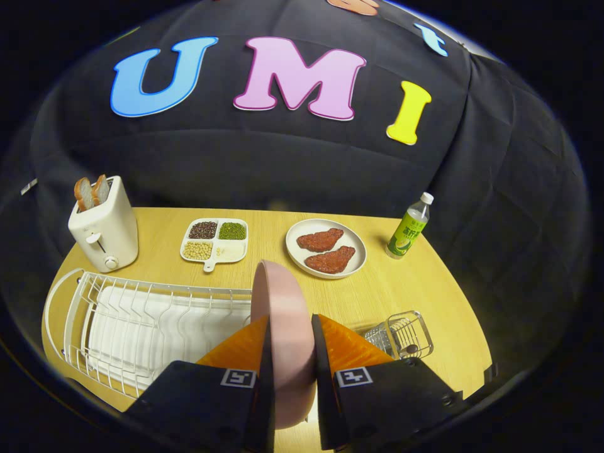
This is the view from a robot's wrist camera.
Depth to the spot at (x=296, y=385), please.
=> Roughly 2.8 in from the viewpoint.
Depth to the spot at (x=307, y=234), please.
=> Roughly 19.5 in from the viewpoint.
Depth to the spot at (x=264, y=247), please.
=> Roughly 18.0 in from the viewpoint.
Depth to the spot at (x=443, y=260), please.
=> Roughly 32.2 in from the viewpoint.
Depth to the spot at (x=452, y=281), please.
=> Roughly 18.0 in from the viewpoint.
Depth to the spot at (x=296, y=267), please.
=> Roughly 16.9 in from the viewpoint.
